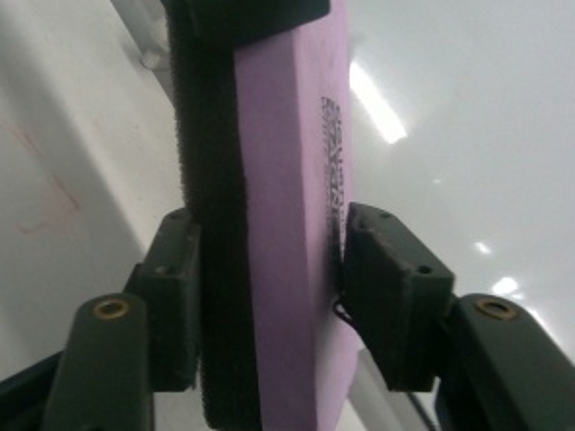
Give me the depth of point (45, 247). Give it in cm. 14.0
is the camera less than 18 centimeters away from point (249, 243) yes
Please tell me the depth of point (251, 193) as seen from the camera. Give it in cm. 8.0
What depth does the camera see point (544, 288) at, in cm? 18.6
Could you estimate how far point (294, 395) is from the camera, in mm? 87
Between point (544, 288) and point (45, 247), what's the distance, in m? 0.196
